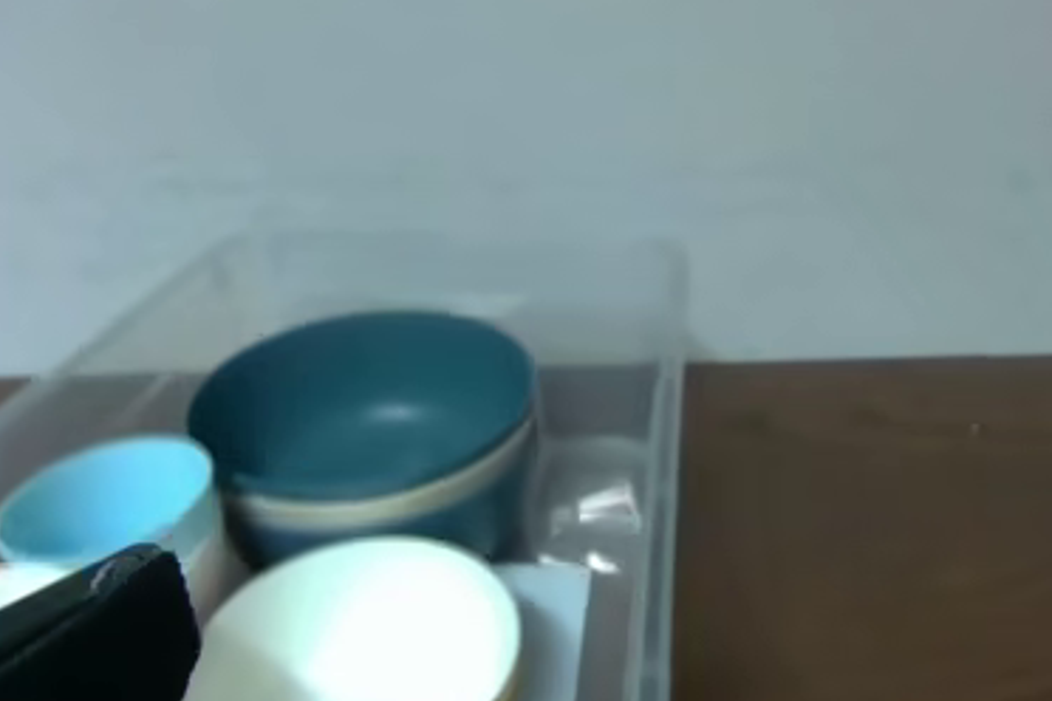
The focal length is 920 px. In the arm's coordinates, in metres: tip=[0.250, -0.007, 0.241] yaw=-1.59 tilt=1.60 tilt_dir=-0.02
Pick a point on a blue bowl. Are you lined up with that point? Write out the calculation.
Blue bowl: at (371, 399)
Going straight down, the gripper lands: below the picture
Error right in the picture ~ -0.152 m
Error up in the picture ~ 0.378 m
Picture right, in the arm's axes = (cos(yaw), sin(yaw)) = (cos(-1.59), sin(-1.59)) = (-0.019, -1.000)
Picture up, in the arm's axes = (-sin(yaw), cos(yaw)) = (1.000, -0.019)
Move = error right * picture right + error up * picture up = -0.152 * (-0.019, -1.000) + 0.378 * (1.000, -0.019) = (0.381, 0.145) m
New position = tip + move = (0.250, -0.007) + (0.381, 0.145) = (0.631, 0.138) m
Distance to move = sqrt(0.381**2 + 0.145**2) = 0.408 m
Lined up (within 0.02 m)? 0.408 >= 0.02, so no
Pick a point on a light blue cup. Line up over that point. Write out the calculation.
Light blue cup: at (125, 496)
Going straight down, the gripper lands: below the picture
Error right in the picture ~ -0.211 m
Error up in the picture ~ 0.234 m
Picture right, in the arm's axes = (cos(yaw), sin(yaw)) = (cos(-1.59), sin(-1.59)) = (-0.019, -1.000)
Picture up, in the arm's axes = (-sin(yaw), cos(yaw)) = (1.000, -0.019)
Move = error right * picture right + error up * picture up = -0.211 * (-0.019, -1.000) + 0.234 * (1.000, -0.019) = (0.238, 0.207) m
New position = tip + move = (0.250, -0.007) + (0.238, 0.207) = (0.488, 0.200) m
Distance to move = sqrt(0.238**2 + 0.207**2) = 0.315 m
Lined up already (within 0.02 m)? 0.315 >= 0.02, so no
